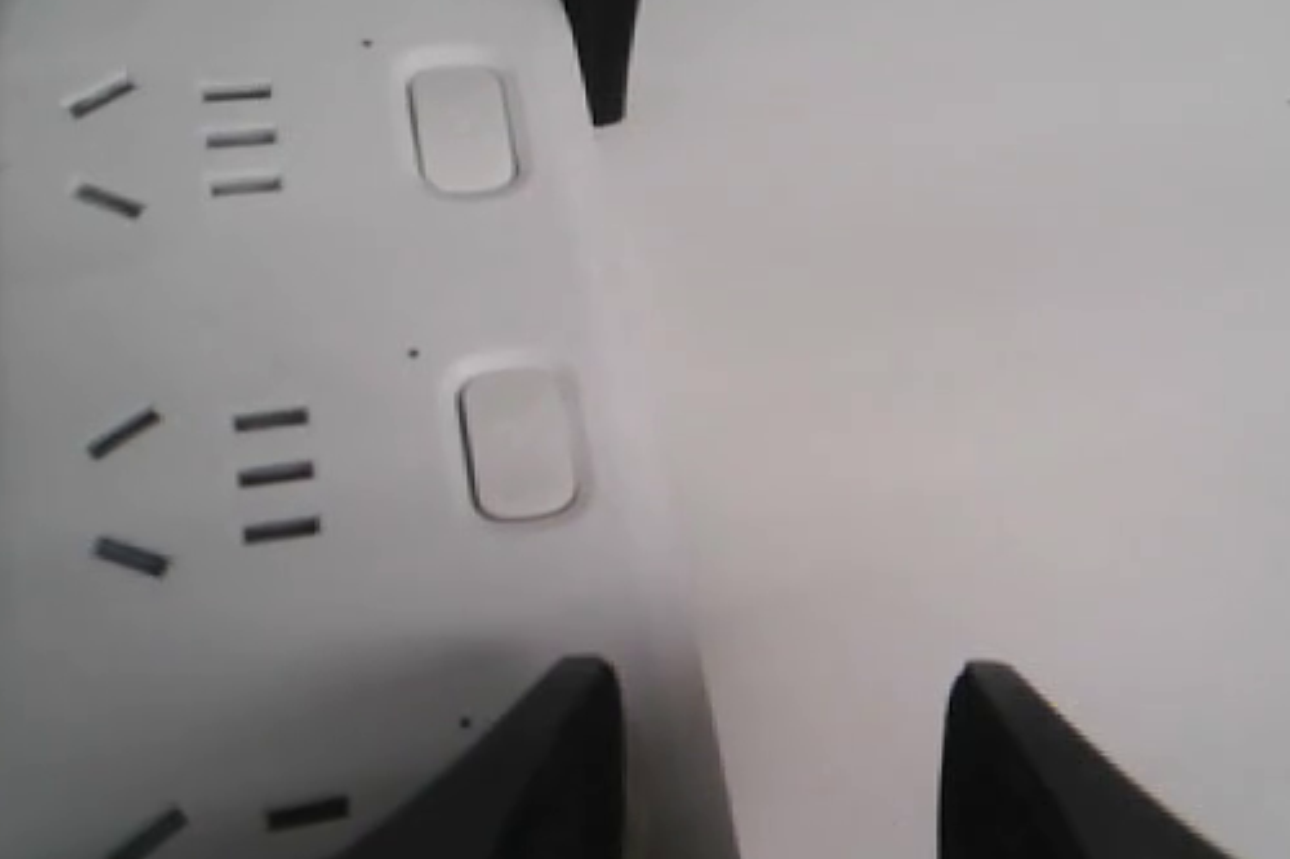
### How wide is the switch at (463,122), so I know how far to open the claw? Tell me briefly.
Width-wise, the switch at (463,122) comes in at 0.4 inches.

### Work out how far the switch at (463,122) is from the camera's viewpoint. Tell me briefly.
The camera sees the switch at (463,122) at a depth of 6.2 inches.

